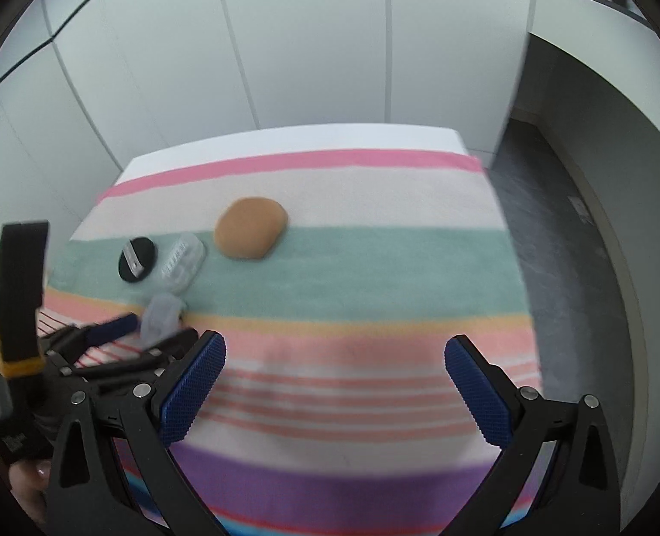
1. I need to know which of the spot at pixel column 265, row 100 and the spot at pixel column 226, row 420 is farther from the camera.
the spot at pixel column 265, row 100
2. Which is nearest the camera out of the spot at pixel column 390, row 432 and the point seen at column 250, row 233?
the spot at pixel column 390, row 432
3. Tell me which of the spot at pixel column 341, row 173 and the spot at pixel column 227, row 94 sits nearer to the lens.
the spot at pixel column 341, row 173
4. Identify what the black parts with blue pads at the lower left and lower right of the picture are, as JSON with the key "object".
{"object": "gripper fingers"}
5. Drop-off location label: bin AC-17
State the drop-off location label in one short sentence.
The drop-off location label is bin AC-17.
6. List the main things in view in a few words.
Striped cloth, tan rounded object, small black disc, clear plastic items, black gripper, white panels
7. Which would the camera see as farther away: the spot at pixel column 426, row 474 or the striped cloth seen at column 375, row 263?
the striped cloth seen at column 375, row 263
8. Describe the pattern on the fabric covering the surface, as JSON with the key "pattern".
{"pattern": "multicoloured stripes"}
